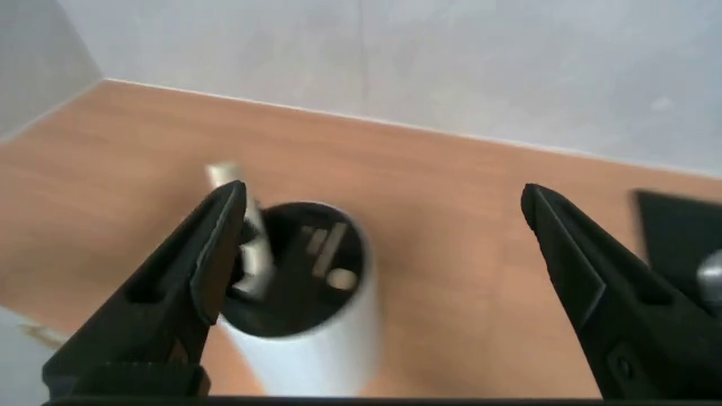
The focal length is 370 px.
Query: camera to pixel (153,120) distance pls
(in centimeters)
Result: 95.2 centimetres.
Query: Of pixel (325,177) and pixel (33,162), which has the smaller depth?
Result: Pixel (325,177).
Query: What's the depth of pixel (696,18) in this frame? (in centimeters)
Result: 51.0 centimetres.
